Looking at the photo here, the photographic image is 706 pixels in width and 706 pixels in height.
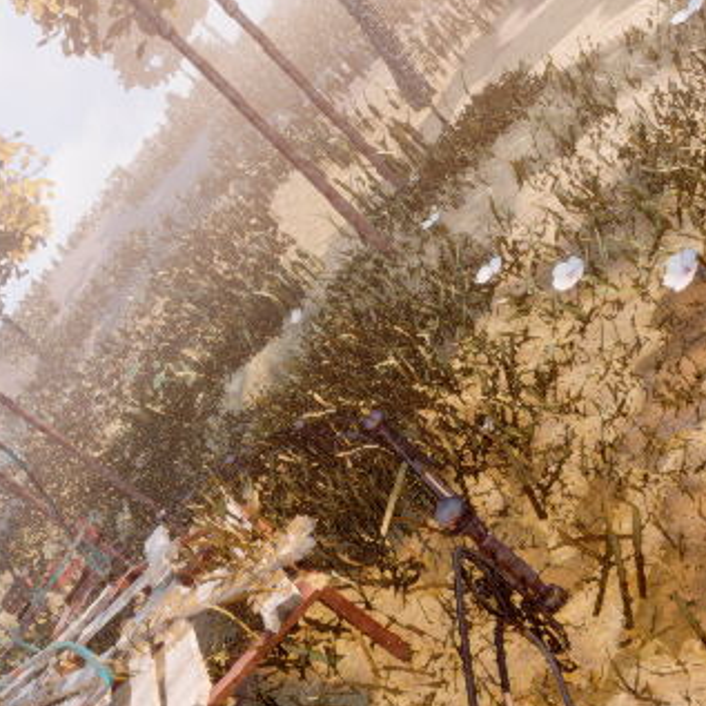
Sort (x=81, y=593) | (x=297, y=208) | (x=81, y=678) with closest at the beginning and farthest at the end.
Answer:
(x=81, y=593), (x=81, y=678), (x=297, y=208)

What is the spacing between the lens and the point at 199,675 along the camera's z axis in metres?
4.07

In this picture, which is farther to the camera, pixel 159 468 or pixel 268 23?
pixel 268 23

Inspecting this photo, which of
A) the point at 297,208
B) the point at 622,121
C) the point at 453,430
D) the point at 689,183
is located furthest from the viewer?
the point at 297,208

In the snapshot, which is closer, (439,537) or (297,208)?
(439,537)

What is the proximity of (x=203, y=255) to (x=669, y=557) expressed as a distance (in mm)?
30233

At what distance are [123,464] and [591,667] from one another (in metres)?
16.6

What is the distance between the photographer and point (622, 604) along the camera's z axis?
2897 mm

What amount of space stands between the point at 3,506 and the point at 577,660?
118ft

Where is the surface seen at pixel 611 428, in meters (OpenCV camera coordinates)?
(1.54, 0.46, 4.07)

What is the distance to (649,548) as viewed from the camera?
3.02 m

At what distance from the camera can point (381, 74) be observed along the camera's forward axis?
93.9 ft

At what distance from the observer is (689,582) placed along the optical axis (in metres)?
2.69

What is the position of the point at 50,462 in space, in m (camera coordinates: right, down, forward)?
(-12.62, 4.86, 31.07)

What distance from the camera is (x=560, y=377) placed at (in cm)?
482

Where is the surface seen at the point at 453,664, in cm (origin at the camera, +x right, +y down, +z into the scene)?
(54, 169, 360)

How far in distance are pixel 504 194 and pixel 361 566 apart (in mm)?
5214

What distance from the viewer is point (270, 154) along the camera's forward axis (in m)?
32.5

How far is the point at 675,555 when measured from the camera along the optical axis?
286 centimetres

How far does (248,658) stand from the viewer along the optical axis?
3.87 meters

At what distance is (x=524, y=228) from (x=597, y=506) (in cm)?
402

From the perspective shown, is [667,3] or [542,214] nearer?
[542,214]

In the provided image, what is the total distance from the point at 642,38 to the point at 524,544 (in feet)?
20.9
